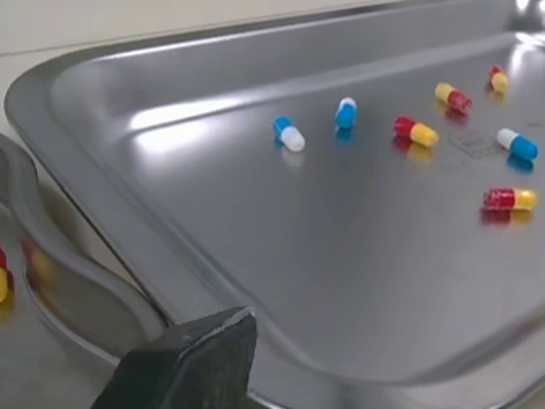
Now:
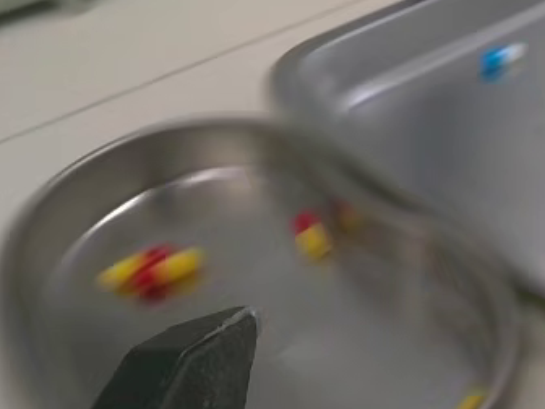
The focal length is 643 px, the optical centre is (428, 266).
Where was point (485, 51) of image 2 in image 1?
[320, 98]
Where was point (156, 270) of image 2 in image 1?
out of view
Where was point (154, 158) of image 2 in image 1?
out of view
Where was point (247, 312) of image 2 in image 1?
on the gripper
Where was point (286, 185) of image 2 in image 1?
out of view
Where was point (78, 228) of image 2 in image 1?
out of view
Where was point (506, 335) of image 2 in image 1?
out of view
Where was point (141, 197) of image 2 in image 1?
out of view
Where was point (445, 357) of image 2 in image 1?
out of view
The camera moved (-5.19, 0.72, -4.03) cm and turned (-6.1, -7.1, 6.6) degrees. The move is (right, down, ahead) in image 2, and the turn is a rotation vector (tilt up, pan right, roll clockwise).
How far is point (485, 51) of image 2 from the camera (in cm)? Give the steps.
Same point in image 1: (320, 98)
Lens distortion: small
Without the rotation = (320, 98) rotated by (6.1, 7.1, -6.6) degrees = (376, 35)
Parallax in x = 376 - 485 = -109 px
Pixels from centre = 376 - 428 = -52 px
Depth = (focal length × move right - pixels from centre × move ahead) / parallax = (643 × (-5.19) - (-52) × (-4.03)) / (-109) = (-3337.17 - 209.56) / (-109) = -3546.73 / (-109) = 32.5 cm
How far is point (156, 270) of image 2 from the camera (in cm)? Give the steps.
Same point in image 1: out of view, so can't triangulate
Depth by eye ≈ 20.3 cm
